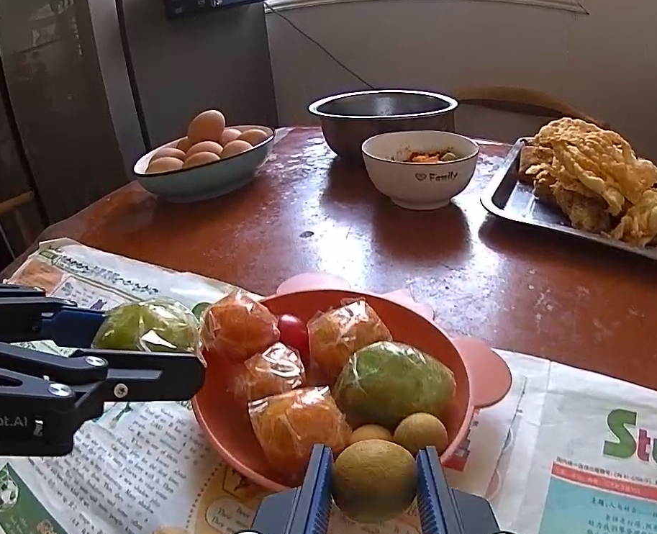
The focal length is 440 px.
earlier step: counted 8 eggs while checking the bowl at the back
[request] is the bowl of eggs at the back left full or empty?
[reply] full, heaped with eggs
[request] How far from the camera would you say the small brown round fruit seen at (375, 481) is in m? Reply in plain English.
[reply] The estimated depth of the small brown round fruit seen at (375, 481) from the camera is 0.103 metres.
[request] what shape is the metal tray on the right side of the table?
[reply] it looks rectangular with a raised rim.
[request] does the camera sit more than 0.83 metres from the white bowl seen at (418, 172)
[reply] nope
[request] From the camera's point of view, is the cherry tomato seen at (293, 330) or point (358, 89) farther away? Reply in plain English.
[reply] Seen from the camera, of point (358, 89) and the cherry tomato seen at (293, 330) the further one is point (358, 89).
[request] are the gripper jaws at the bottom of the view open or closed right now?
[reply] they're closed around a small brown round fruit.
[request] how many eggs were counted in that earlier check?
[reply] 8 eggs
